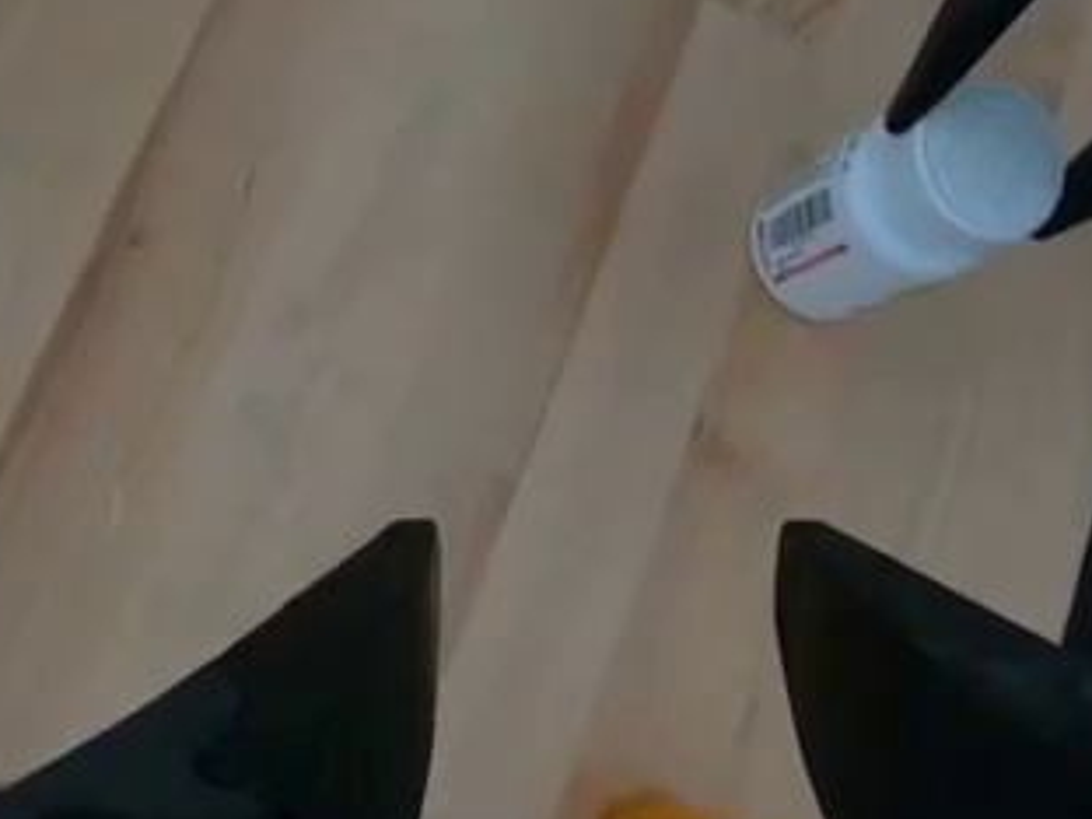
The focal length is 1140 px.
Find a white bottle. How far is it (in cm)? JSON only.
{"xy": [894, 215], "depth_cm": 29.9}
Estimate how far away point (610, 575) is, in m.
0.346
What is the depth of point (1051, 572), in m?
0.387
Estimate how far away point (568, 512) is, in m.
0.345
